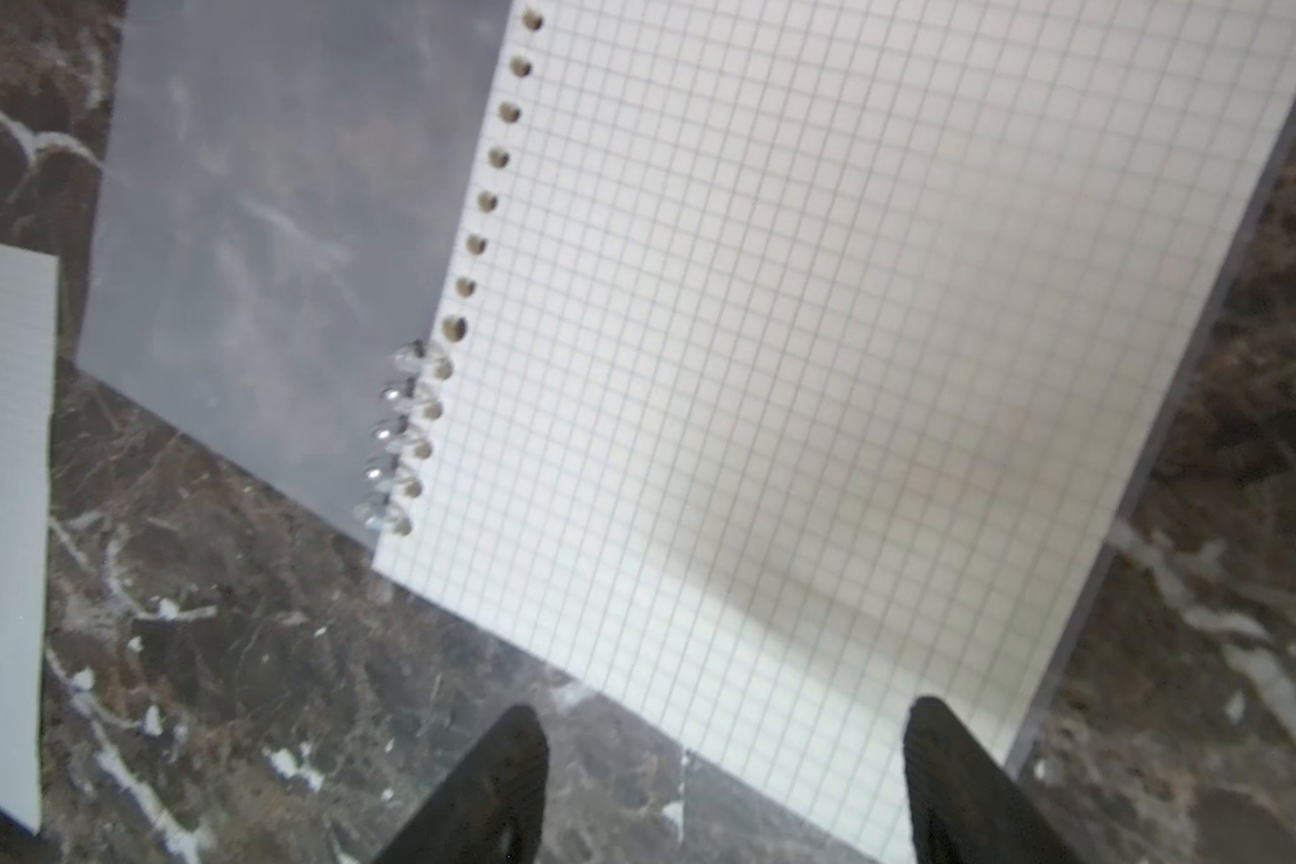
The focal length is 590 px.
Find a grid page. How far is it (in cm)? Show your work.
Pixel: (879, 139)
Opposite edges: (493, 94), (1167, 387)
Apparent size = sqrt((1167 - 493)^2 + (387 - 94)^2) = 735 px
Real size: about 15.3 cm
Depth = focal length * real size / apparent size = 590 * 15.3 / 735 = 12.3 cm
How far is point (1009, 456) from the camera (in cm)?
11.0
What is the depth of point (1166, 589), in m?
0.103
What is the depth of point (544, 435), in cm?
14.3
